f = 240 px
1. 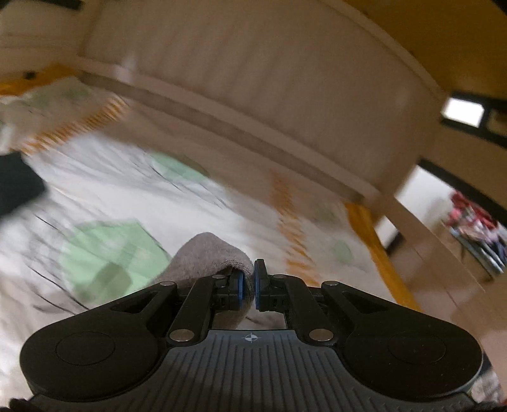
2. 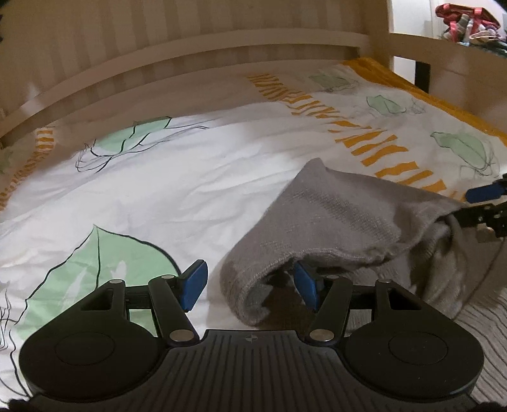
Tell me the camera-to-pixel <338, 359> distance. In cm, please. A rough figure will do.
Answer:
5
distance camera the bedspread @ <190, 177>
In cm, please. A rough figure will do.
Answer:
33
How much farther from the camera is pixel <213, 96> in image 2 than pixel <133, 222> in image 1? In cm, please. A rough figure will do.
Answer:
12
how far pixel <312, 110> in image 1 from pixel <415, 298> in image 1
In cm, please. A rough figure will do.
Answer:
97
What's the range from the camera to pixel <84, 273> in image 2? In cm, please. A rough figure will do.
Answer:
22
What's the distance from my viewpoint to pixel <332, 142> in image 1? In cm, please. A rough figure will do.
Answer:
112
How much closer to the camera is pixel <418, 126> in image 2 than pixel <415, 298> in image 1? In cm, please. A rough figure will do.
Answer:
34
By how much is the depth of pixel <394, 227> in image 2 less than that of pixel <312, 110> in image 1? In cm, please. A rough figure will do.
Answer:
86
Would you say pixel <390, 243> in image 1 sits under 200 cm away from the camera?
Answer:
yes
